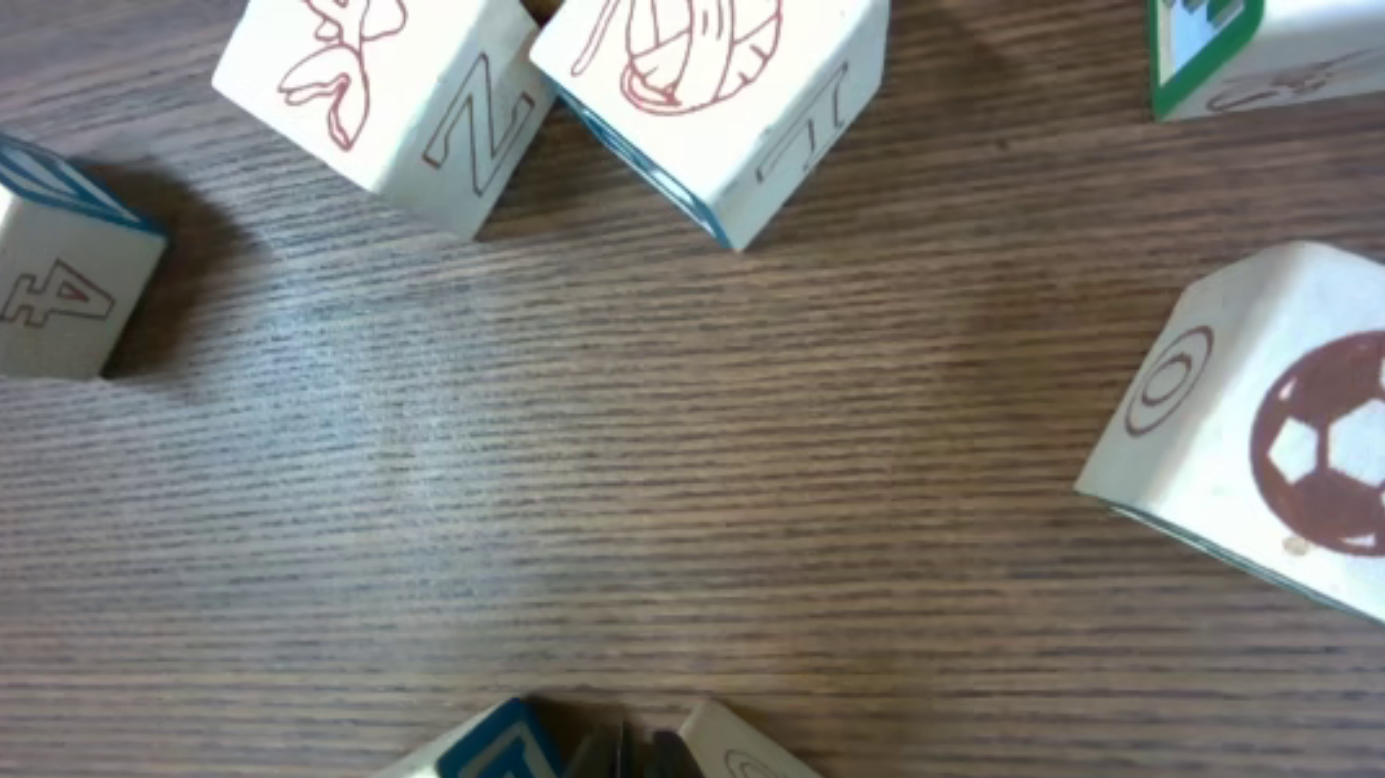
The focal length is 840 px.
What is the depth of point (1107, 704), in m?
0.113
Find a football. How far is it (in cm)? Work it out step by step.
Position in the image: (1313, 443)
Opposite edges: (1360, 337), (1360, 554)
Apparent span = 554 - 337 = 217 px
Actual span: about 2.1 cm
Depth = focal length * actual span / apparent span = 840 * 2.1 / 217 = 8.1 cm
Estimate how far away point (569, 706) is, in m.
0.132
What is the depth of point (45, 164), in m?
0.137
